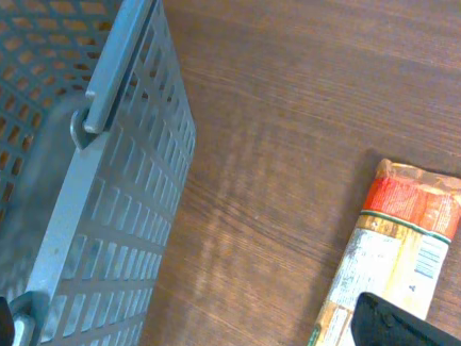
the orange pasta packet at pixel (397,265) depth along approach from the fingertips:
19 centimetres
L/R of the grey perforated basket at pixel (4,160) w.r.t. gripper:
left
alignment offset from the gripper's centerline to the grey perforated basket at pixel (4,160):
24 centimetres left, 9 centimetres down
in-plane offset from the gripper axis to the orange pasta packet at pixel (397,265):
20 centimetres right, 14 centimetres down
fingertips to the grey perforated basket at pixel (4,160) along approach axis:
35 centimetres
